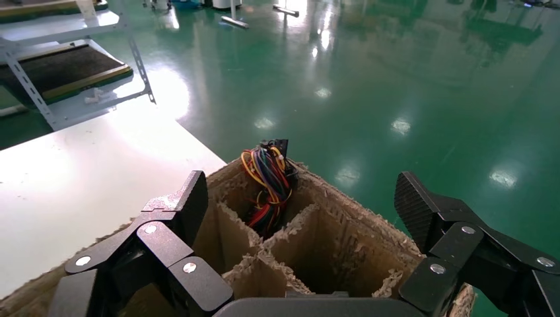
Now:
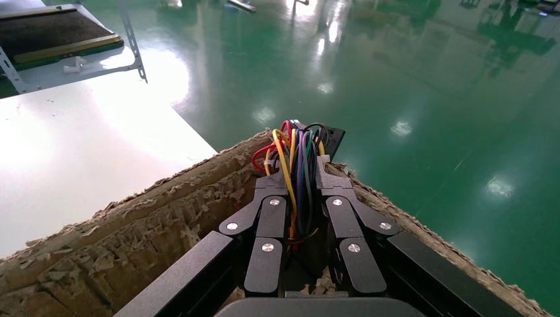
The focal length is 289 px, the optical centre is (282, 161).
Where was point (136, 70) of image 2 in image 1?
[146, 95]
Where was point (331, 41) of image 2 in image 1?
[324, 49]
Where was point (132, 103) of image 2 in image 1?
[152, 128]
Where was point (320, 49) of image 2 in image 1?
[313, 58]
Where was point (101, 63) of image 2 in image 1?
[115, 92]
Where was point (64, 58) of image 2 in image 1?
[83, 90]
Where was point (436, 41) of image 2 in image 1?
[425, 40]
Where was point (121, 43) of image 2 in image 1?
[130, 72]
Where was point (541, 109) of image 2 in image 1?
[528, 97]
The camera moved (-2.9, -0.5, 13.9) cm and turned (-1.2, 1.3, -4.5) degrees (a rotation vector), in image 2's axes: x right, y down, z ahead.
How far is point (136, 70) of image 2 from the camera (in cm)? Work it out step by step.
In image 1: (146, 95)
Lens distortion: small
Without the rotation = (146, 95) rotated by (1.2, -1.3, 4.5) degrees = (143, 77)
Parallax in x = 143 - 136 = 7 px, too small to triangulate
Depth ≈ 137.6 cm
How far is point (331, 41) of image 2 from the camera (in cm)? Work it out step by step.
In image 1: (324, 49)
Lens distortion: small
Without the rotation = (324, 49) rotated by (1.2, -1.3, 4.5) degrees = (327, 46)
Parallax in y = 46 - 41 = 5 px, too small to triangulate
Depth ≈ 288.9 cm
